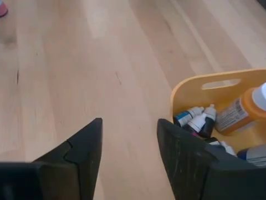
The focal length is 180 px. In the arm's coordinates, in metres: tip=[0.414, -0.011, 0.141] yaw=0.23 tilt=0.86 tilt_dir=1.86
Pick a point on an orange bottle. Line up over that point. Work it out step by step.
Orange bottle: at (246, 108)
Spot straight below the gripper: (129, 166)
Gap right in the image ≈ 0.125 m
Gap up in the image ≈ 0.045 m
Image right, in the arm's axes = (cos(yaw), sin(yaw)) = (cos(0.23), sin(0.23)) = (0.974, 0.228)
Image up, in the arm's axes = (-sin(yaw), cos(yaw)) = (-0.228, 0.974)
Move = gap right · image right + gap up · image up = 0.125 · (0.974, 0.228) + 0.045 · (-0.228, 0.974) = (0.111, 0.072) m
Goal = tip + move = (0.414, -0.011) + (0.111, 0.072) = (0.525, 0.061) m
Length of the move = √(0.111² + 0.072²) = 0.132 m
Lined up already (within 0.02 m)? 0.132 ≥ 0.02, so no
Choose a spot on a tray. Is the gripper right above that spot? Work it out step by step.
Tray: at (197, 88)
Spot straight below the gripper: (129, 166)
Gap right in the image ≈ 0.085 m
Gap up in the image ≈ 0.078 m
Image right, in the arm's axes = (cos(yaw), sin(yaw)) = (cos(0.23), sin(0.23)) = (0.974, 0.228)
Image up, in the arm's axes = (-sin(yaw), cos(yaw)) = (-0.228, 0.974)
Move = gap right · image right + gap up · image up = 0.085 · (0.974, 0.228) + 0.078 · (-0.228, 0.974) = (0.065, 0.095) m
Goal = tip + move = (0.414, -0.011) + (0.065, 0.095) = (0.479, 0.084) m
Length of the move = √(0.065² + 0.095²) = 0.115 m
Lined up (within 0.02 m)? 0.115 ≥ 0.02, so no
